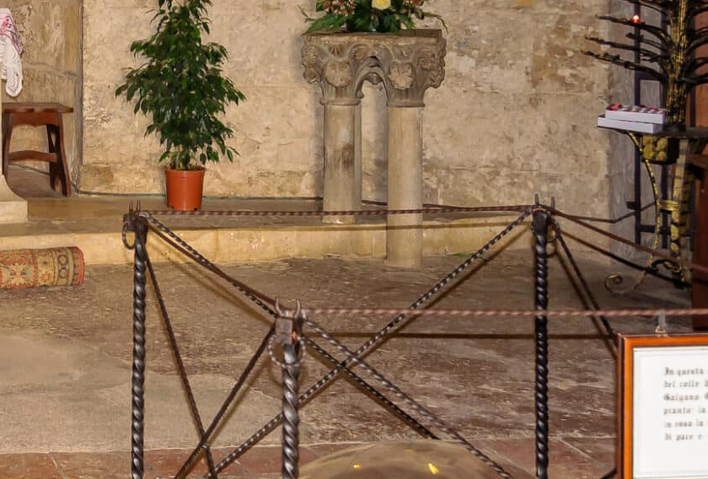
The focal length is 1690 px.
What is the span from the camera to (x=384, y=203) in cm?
1035

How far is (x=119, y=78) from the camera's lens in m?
10.5

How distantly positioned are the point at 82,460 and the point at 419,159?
4.16m

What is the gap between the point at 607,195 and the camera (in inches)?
404

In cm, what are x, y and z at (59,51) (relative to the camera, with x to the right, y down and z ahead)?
(-200, -127, 1141)

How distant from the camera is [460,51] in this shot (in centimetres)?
1031

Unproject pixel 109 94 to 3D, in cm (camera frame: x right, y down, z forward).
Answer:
(-153, -90, 1052)

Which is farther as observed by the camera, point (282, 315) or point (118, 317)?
point (118, 317)

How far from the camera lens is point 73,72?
36.8 ft

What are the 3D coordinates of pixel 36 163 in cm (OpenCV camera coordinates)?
(-226, -54, 1194)

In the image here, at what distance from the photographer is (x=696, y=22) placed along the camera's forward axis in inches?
417

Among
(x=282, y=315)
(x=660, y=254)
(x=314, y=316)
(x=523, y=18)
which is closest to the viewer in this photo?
(x=282, y=315)

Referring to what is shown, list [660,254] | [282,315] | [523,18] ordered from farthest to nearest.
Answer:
[523,18] → [660,254] → [282,315]

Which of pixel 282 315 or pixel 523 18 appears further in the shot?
pixel 523 18

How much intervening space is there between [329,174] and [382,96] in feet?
3.98

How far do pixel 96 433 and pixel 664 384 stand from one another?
2757 mm

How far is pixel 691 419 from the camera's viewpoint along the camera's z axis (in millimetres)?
3313

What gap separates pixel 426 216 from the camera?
979cm

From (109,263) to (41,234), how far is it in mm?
396

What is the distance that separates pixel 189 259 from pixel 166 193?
4.28ft

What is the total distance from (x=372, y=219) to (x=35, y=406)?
3.85m

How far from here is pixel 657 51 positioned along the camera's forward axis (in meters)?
10.4

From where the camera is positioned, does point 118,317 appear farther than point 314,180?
No
